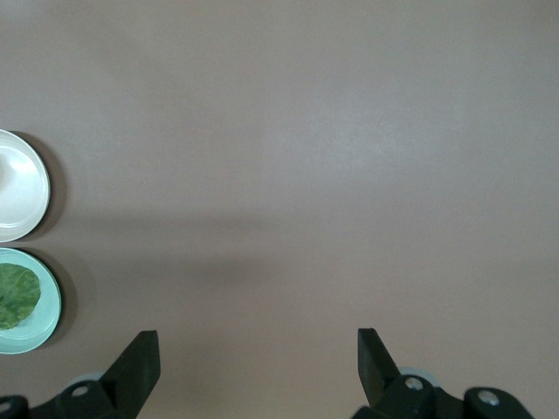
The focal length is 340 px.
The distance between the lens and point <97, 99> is 57.7 centimeters.
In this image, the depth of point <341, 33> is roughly 54.9 centimeters.
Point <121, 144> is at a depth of 58.4 centimeters.
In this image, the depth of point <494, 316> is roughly 59.0 centimeters.
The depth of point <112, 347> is 62.6 centimeters.
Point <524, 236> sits 57.2 centimeters from the camera.
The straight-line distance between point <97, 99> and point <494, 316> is 78.9 centimeters.
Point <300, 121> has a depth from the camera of 56.7 centimeters.
